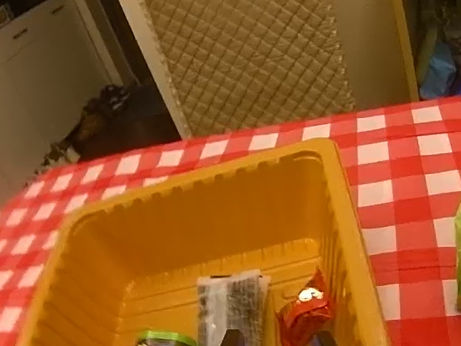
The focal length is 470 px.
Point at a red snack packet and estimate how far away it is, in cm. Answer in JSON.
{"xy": [300, 317], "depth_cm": 26.5}
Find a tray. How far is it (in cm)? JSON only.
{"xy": [128, 259], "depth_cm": 35.6}
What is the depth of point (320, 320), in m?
0.264
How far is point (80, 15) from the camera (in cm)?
268.5
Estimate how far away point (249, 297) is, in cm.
28.9
